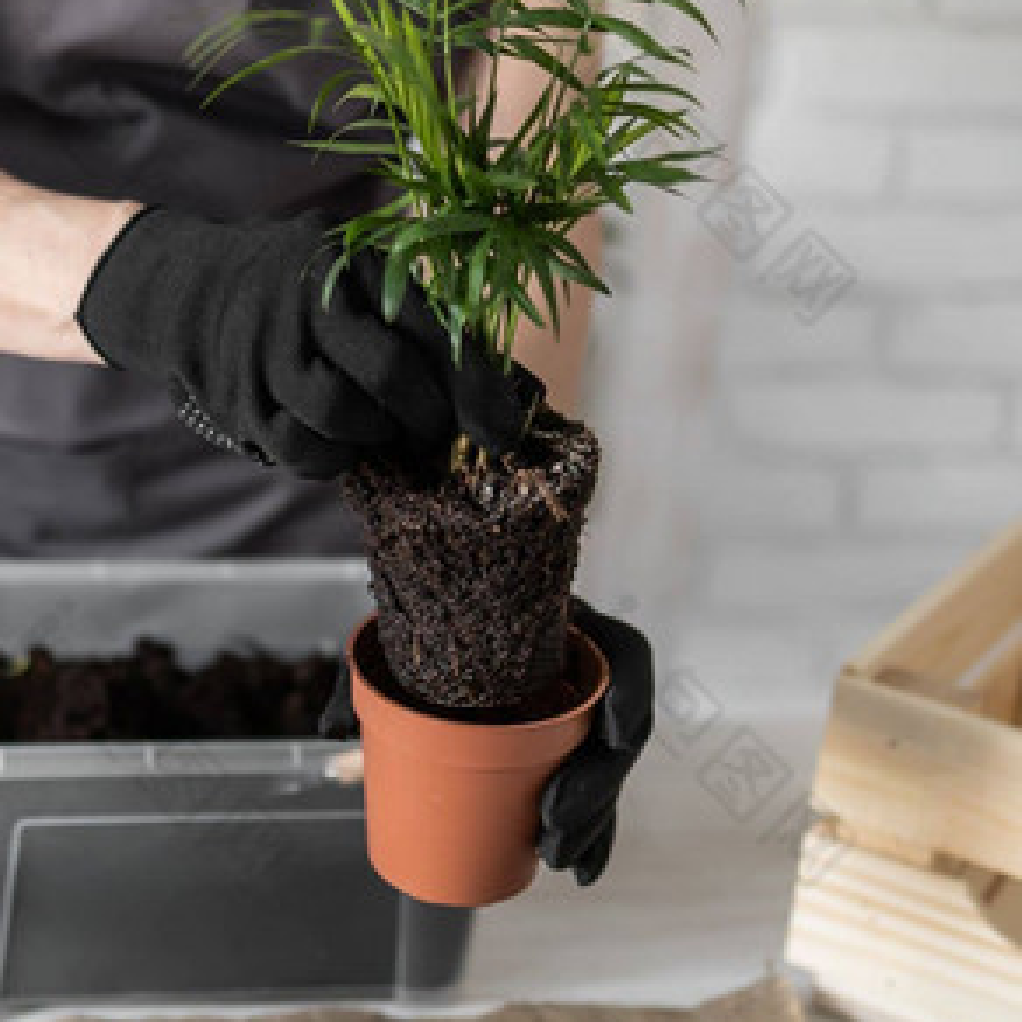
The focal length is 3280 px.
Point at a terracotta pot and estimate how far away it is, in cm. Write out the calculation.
Location: (460, 782)
Endpoints: (390, 883), (568, 628)
Apparent span = √((568 - 390)² + (883 - 628)²) = 311 px
Real span ≈ 11.9 cm
Depth = focal length · real span / apparent span = 3280 · 11.9 / 311 = 125.5 cm
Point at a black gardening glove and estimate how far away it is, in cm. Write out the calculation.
Location: (288, 344)
Endpoints: (92, 274), (523, 428)
Apparent span = √((523 - 92)² + (428 - 274)²) = 458 px
Real span ≈ 17.5 cm
Depth = focal length · real span / apparent span = 3280 · 17.5 / 458 = 125.3 cm
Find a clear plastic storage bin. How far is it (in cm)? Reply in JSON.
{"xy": [141, 813], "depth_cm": 147.9}
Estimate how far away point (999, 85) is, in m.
2.051
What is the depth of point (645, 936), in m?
1.570
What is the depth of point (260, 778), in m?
1.488
